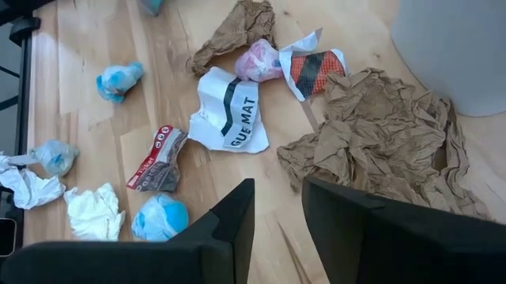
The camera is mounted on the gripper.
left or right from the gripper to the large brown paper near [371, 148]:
Right.
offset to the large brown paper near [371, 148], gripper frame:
10.2 cm to the right, 3.4 cm down, 13.2 cm forward.
